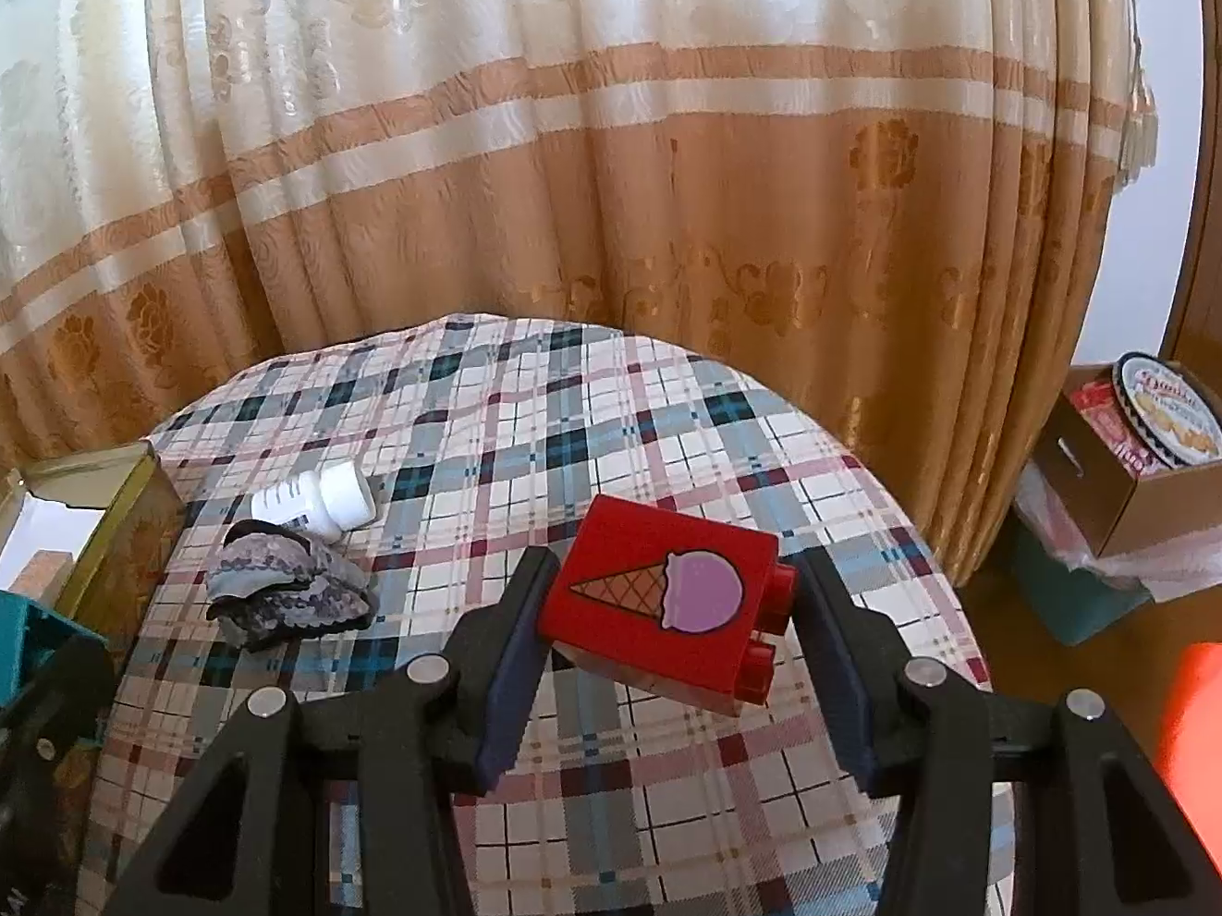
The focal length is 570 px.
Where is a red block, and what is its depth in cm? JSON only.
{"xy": [657, 600], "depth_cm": 9.8}
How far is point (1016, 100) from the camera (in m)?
0.400
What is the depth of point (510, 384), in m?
0.322
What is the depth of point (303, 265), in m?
0.415
